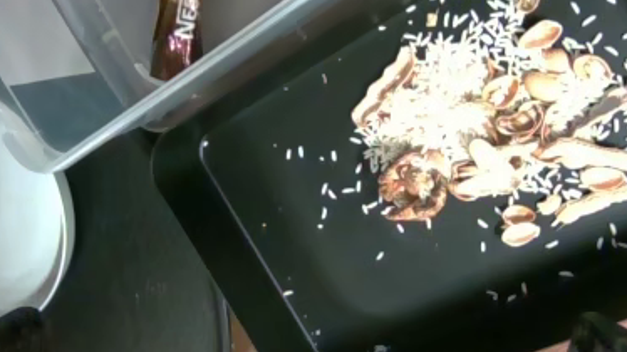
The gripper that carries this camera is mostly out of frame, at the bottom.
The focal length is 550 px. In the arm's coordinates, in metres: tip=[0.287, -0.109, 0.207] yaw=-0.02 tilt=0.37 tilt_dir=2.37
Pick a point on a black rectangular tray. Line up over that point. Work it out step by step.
Black rectangular tray: pixel (371, 326)
Where the gripper would land: (414, 137)
Gap right in the image: about -0.023 m
Gap up in the image: about -0.117 m
Image right, in the arm's axes = (cos(yaw), sin(yaw)) = (cos(-0.02), sin(-0.02)) = (1.000, -0.020)
Image up, in the arm's axes = (-sin(yaw), cos(yaw)) = (0.020, 1.000)
Move = gap right * image right + gap up * image up = -0.023 * (1.000, -0.020) + (-0.117) * (0.020, 1.000) = (-0.025, -0.117) m
New position = tip + move = (0.287, -0.109) + (-0.025, -0.117) = (0.262, -0.226) m
Length of the move = sqrt((-0.025)^2 + (-0.117)^2) = 0.120 m
Lined up before moving (within 0.02 m)? 0.120 >= 0.02, so no
